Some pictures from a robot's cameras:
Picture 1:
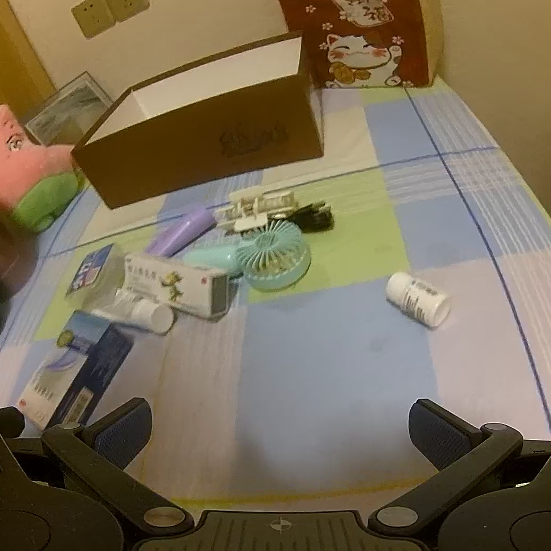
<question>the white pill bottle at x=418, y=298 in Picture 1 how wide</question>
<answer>2.9 cm</answer>
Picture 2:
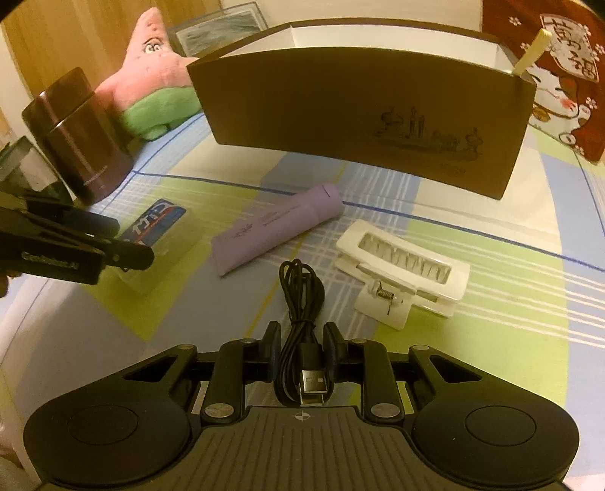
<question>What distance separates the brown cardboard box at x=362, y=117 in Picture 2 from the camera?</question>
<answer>21.9 cm</answer>
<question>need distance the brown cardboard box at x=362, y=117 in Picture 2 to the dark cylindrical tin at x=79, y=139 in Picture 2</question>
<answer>35.0 cm</answer>
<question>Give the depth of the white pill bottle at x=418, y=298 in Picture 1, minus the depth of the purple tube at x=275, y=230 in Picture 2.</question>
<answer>6.9 cm</answer>
